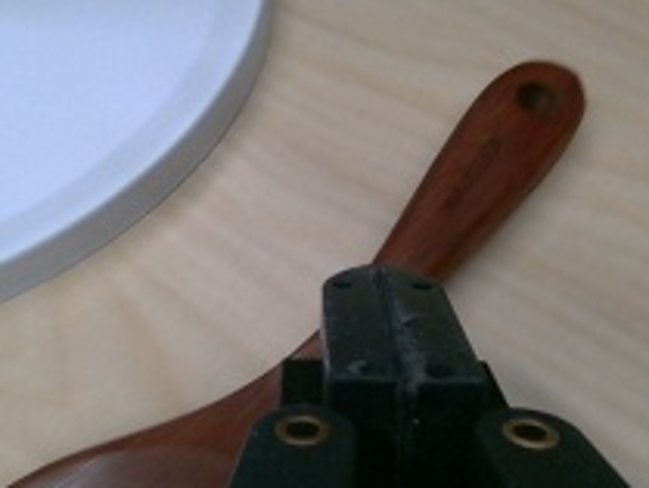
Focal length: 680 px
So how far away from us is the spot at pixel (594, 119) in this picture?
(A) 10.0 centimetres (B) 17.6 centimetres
(B)

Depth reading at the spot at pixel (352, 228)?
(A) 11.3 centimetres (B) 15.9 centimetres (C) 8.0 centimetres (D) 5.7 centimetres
(B)

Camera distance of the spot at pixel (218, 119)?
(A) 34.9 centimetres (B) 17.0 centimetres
(B)

